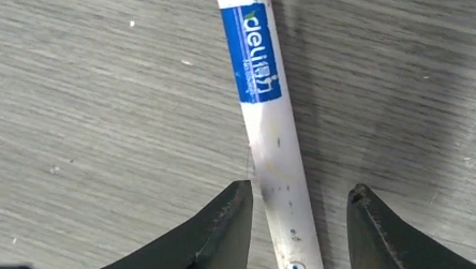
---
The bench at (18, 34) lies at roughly 17.4 centimeters from the camera.
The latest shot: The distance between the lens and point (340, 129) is 14.4 centimeters.
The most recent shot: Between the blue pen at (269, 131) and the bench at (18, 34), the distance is 9.9 centimeters.
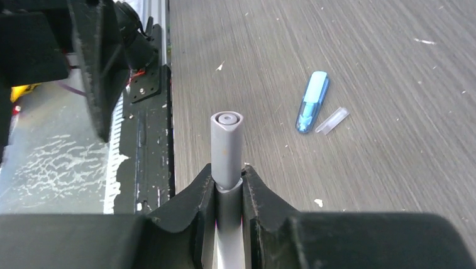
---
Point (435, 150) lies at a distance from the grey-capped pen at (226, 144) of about 27.8 centimeters.
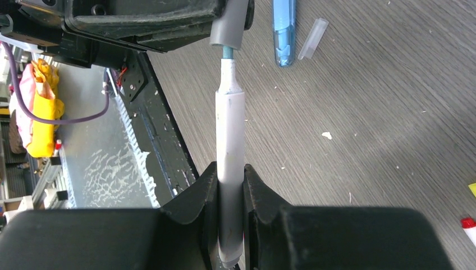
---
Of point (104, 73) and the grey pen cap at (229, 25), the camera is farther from point (104, 73).
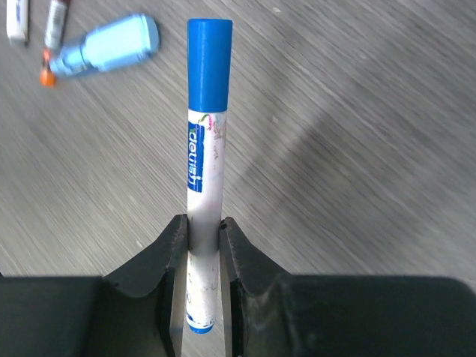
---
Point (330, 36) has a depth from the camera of 15.7 centimeters.
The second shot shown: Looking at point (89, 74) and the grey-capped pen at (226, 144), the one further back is point (89, 74).
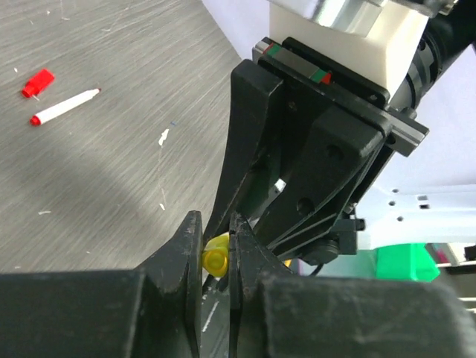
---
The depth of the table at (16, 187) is 25.6 centimeters.
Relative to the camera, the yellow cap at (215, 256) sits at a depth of 12.9 centimeters.
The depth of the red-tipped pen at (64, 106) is 30.3 centimeters.
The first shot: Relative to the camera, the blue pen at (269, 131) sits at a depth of 13.7 centimeters.
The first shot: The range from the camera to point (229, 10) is 12.9 centimeters.
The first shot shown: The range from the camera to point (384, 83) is 13.4 centimeters.
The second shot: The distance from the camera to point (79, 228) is 3.2 centimeters.
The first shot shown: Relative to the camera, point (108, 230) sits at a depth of 19.5 centimeters.
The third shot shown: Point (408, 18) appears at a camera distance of 20.7 centimeters.
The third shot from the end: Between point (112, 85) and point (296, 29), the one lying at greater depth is point (112, 85).
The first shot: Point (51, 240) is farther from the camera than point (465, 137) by 7.8 centimeters.
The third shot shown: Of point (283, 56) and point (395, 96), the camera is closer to point (395, 96).
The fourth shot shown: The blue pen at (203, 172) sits 12.6 centimeters from the camera.
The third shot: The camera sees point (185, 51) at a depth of 38.9 centimeters.
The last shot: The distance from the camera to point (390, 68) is 11.5 centimeters.
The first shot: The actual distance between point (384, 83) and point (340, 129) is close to 2.0 centimeters.
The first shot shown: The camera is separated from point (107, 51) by 16.3 centimeters.
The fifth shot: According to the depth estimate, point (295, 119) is 14.3 centimeters from the camera.
